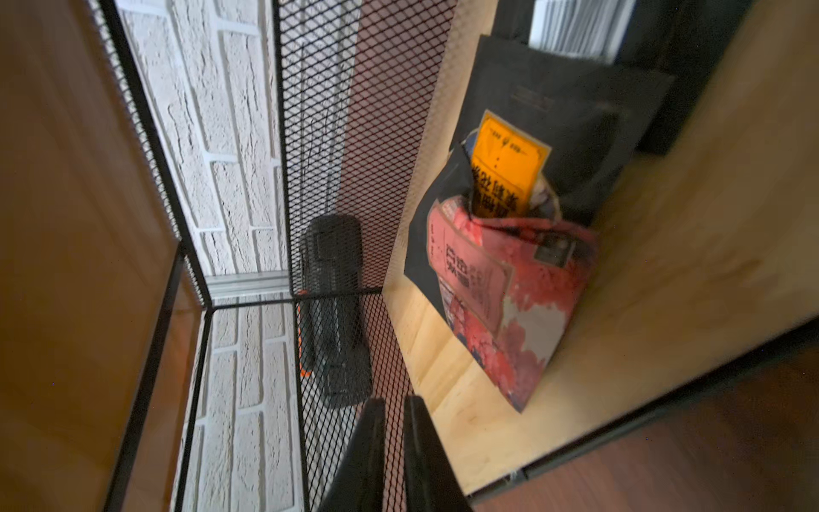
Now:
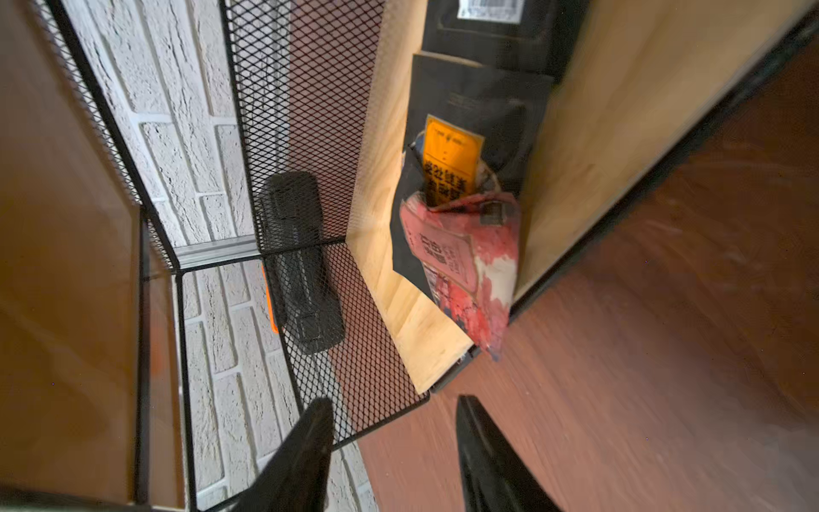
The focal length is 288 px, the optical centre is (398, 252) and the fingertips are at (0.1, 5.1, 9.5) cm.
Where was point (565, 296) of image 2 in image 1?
[687, 441]
